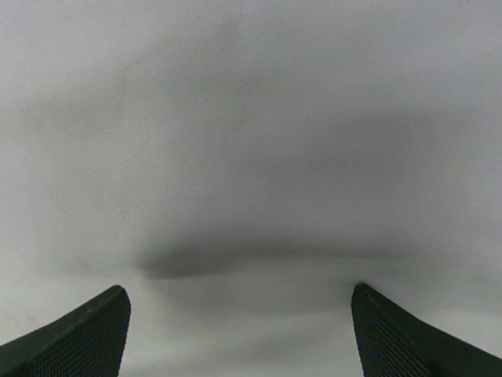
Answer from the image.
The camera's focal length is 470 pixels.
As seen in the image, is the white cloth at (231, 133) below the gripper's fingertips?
No

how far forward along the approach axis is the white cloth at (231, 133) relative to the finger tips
About 2.4 centimeters

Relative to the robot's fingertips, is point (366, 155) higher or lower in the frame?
Higher

